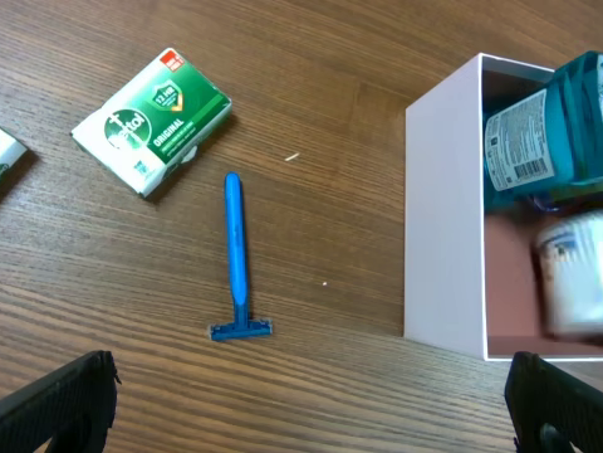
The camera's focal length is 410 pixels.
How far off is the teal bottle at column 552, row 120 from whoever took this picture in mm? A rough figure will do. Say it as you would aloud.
Two hundred fifty-one millimetres.
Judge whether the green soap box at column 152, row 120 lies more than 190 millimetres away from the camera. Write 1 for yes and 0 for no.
1
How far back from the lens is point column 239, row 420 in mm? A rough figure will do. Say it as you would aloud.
Two hundred seventy-eight millimetres.
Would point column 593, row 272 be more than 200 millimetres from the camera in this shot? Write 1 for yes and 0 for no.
1
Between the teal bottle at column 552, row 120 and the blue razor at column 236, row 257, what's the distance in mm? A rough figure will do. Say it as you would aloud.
Two hundred twenty-one millimetres.
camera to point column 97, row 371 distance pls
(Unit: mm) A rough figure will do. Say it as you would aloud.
Eighty-nine millimetres.
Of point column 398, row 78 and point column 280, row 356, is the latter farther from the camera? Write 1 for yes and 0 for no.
0
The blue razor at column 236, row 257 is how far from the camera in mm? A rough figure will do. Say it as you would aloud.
Two hundred seventy-six millimetres.
